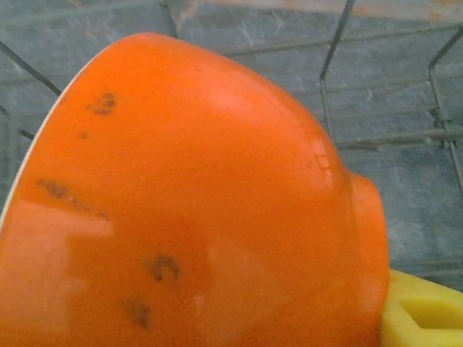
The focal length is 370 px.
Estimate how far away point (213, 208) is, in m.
0.059
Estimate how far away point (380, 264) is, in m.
0.068
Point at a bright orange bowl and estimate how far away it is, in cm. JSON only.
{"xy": [183, 218], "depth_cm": 5.7}
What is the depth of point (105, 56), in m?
0.071
